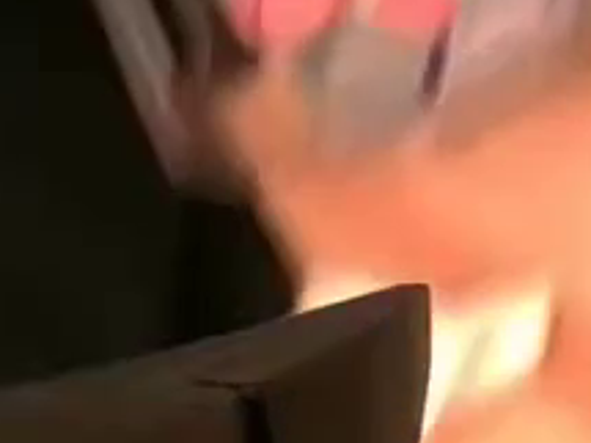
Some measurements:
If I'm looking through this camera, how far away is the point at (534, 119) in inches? roughly 13.3 in
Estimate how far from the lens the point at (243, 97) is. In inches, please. roughly 16.0 in
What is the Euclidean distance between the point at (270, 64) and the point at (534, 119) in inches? roughly 4.8 in
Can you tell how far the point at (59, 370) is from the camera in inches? roughly 15.9 in
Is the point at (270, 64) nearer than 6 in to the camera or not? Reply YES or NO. NO
